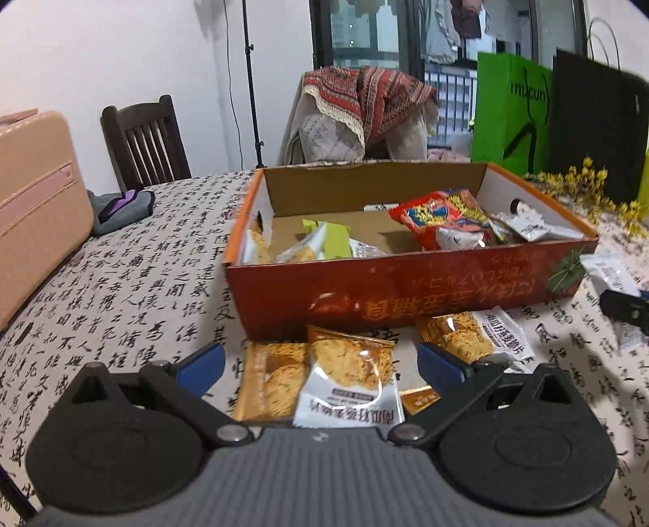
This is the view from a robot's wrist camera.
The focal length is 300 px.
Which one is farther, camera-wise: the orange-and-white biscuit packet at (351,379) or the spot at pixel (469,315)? the spot at pixel (469,315)
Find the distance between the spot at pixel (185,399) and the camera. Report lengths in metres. around 0.071 metres
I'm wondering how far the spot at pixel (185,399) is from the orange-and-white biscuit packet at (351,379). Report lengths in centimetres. around 11.5 centimetres
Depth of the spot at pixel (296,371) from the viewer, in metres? around 0.184 metres
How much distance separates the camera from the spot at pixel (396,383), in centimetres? around 17.2 centimetres
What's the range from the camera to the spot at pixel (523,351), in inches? around 6.6 inches
